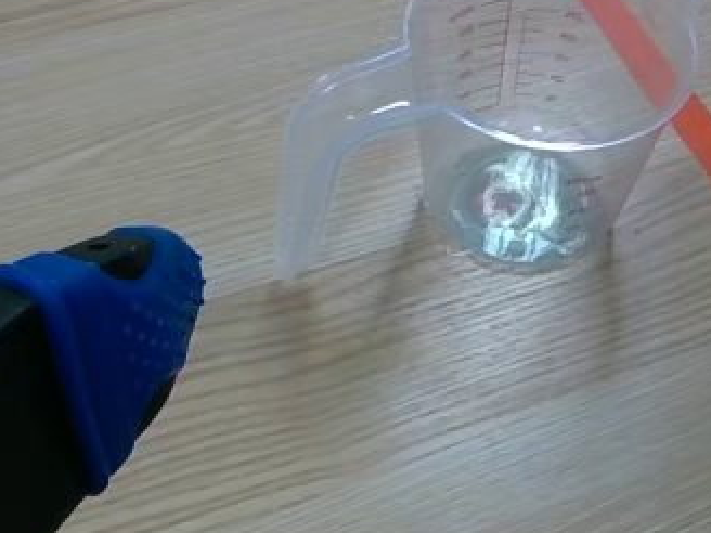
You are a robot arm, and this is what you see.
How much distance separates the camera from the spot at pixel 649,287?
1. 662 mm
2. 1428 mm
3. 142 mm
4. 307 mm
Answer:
4.
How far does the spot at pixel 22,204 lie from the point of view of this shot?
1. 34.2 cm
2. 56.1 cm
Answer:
1.
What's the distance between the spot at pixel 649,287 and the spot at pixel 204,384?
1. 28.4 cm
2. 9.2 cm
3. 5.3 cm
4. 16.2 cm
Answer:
4.
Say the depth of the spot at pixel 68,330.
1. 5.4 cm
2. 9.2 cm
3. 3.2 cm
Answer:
2.
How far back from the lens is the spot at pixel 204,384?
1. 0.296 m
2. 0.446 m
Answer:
1.
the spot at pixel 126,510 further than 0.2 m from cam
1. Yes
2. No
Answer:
1.
